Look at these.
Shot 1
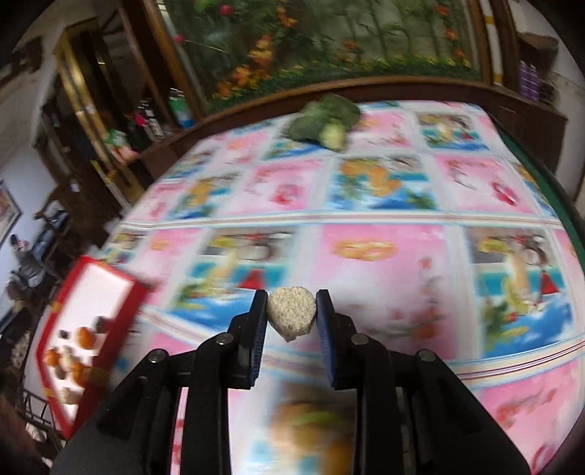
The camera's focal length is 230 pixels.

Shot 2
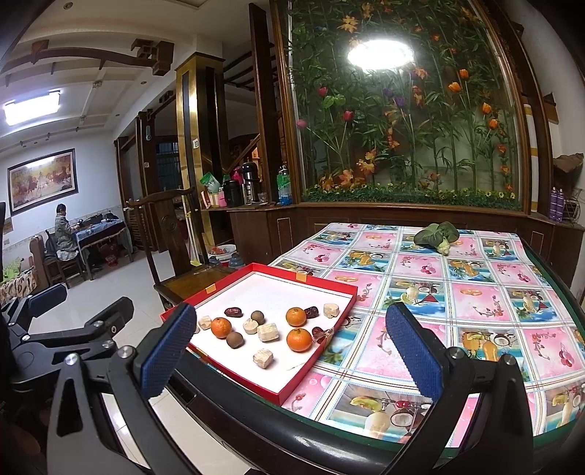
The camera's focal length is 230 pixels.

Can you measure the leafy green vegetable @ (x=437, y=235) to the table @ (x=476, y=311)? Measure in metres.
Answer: Roughly 0.303 m
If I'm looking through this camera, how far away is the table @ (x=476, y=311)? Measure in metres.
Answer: Roughly 0.290 m
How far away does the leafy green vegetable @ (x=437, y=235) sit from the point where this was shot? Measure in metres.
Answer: Roughly 0.545 m
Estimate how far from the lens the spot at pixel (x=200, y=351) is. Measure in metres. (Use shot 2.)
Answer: Roughly 0.263 m
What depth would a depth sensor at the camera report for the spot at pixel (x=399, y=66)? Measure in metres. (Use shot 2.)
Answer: Roughly 1.056 m
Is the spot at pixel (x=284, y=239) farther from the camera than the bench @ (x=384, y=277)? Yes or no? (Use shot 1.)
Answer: Yes
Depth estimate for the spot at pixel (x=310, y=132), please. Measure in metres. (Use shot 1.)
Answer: Roughly 0.345 m
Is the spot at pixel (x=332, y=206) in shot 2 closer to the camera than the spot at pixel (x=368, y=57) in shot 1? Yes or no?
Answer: No
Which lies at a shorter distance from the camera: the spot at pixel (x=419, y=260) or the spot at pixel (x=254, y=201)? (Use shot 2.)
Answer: The spot at pixel (x=419, y=260)
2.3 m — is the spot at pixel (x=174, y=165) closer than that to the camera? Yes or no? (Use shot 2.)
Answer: No
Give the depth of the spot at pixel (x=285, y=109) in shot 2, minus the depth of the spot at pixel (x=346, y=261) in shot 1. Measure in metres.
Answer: 1.366 m
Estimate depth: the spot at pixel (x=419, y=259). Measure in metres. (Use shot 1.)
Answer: Roughly 0.167 m
